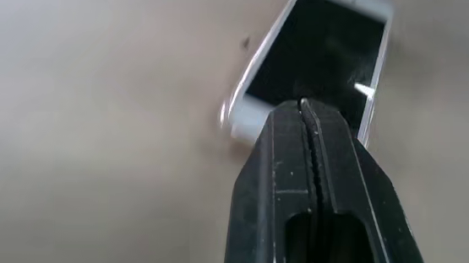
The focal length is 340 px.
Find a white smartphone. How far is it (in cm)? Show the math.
Location: (290, 60)
Edges: (255, 53), (377, 78)
Size in the image = √((377 − 255)² + (78 − 53)²) = 125 px
Physical size ≈ 6.1 cm
Distance from the camera = focal length × physical size / size in the image = 340 × 6.1 / 125 = 16.6 cm
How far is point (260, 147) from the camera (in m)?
0.071
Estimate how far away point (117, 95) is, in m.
0.129
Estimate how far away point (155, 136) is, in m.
0.123
